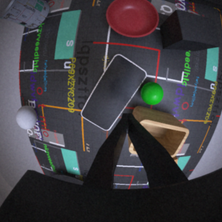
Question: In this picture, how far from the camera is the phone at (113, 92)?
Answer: approx. 193 millimetres

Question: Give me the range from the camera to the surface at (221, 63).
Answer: approx. 148 millimetres

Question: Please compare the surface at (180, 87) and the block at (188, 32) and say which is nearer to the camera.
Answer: the block at (188, 32)

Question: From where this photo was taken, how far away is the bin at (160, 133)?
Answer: approx. 220 millimetres

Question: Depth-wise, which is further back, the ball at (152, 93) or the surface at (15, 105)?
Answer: the surface at (15, 105)

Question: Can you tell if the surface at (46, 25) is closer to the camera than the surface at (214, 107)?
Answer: yep

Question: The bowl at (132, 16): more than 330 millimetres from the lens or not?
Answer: nope

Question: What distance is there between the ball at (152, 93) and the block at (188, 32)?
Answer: approx. 108 millimetres

